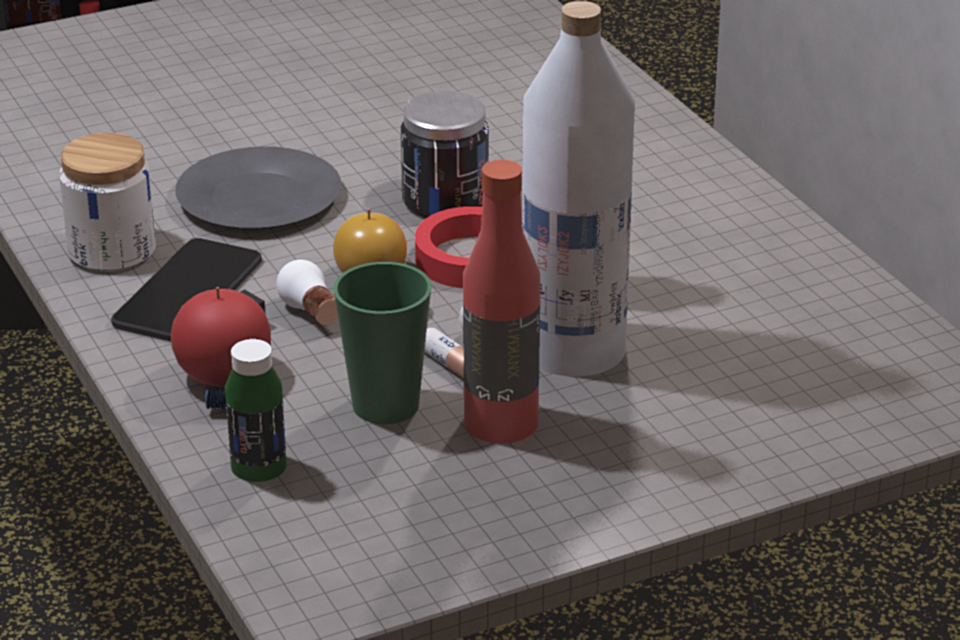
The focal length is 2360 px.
(1) Depth of the plate near (258, 187) from the viewer?
(a) 0.51 m
(b) 1.35 m
(c) 2.21 m
(d) 0.83 m
Solution: (c)
(2) What depth would a depth sensor at the camera report for the bulb near (307, 291)?
(a) 2.01 m
(b) 0.94 m
(c) 0.44 m
(d) 0.21 m
Solution: (a)
(3) Report the depth value at the phone near (183, 283).
(a) 2.06 m
(b) 0.98 m
(c) 0.46 m
Solution: (a)
(4) Which is further off, the cup near (383, 337) or the spot at pixel (155, 625)?
(a) the spot at pixel (155, 625)
(b) the cup near (383, 337)
Solution: (a)
(5) The spot at pixel (120, 253) is less than 1 m from camera, true?
(a) No
(b) Yes
Solution: (a)
(6) distance camera the spot at pixel (657, 153)
(a) 7.71 m
(b) 2.27 m
(c) 4.19 m
(d) 14.21 m
Solution: (b)
